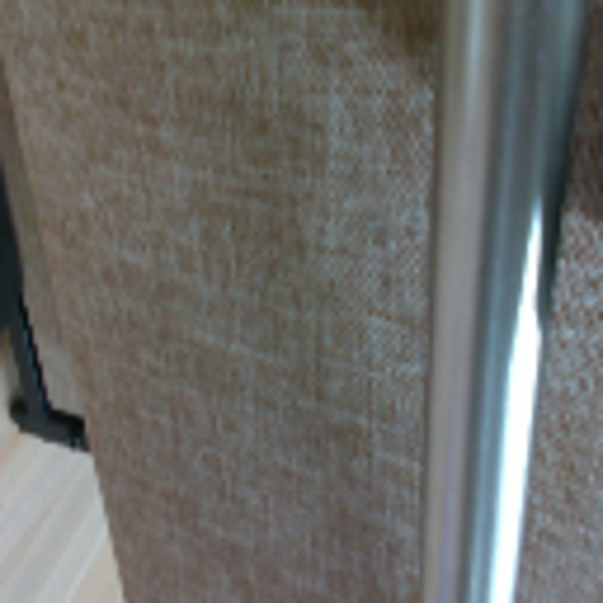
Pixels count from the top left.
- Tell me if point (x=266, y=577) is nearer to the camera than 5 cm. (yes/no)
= No
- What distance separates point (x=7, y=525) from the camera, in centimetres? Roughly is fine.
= 39
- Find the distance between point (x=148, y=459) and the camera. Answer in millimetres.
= 134
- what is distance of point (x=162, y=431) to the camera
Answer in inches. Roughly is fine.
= 5
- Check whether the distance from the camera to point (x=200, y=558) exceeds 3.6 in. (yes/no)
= Yes
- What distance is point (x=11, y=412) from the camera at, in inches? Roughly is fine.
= 15
